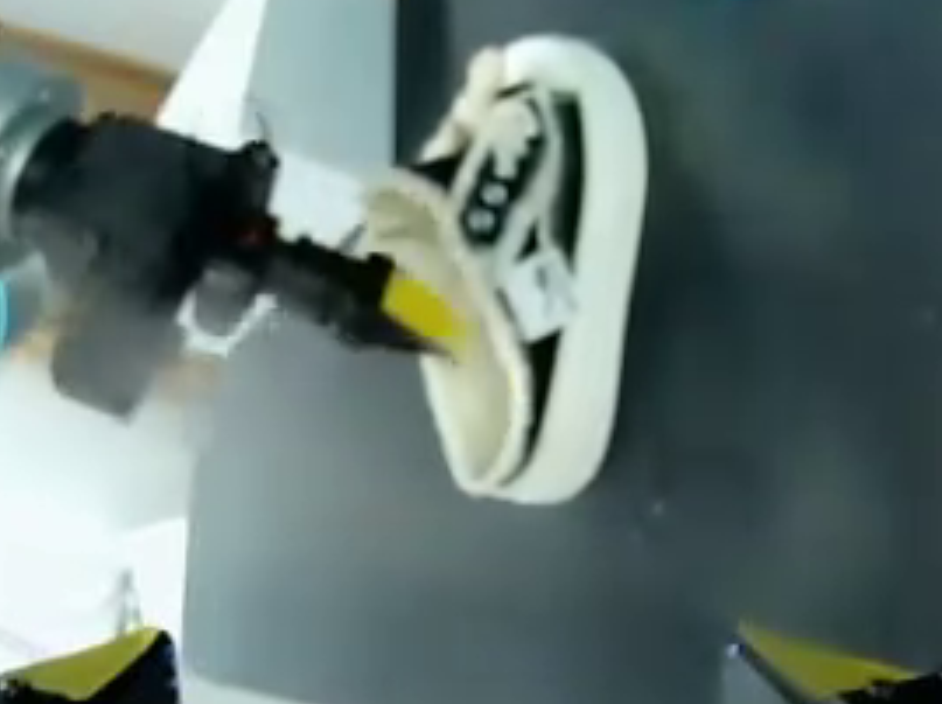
Looking at the picture, what's the actual width of the shoe near (x=516, y=215)? Answer: approximately 13.5 cm
I'd like the distance from the camera to the shoe near (x=516, y=215). Answer: approximately 33.3 cm
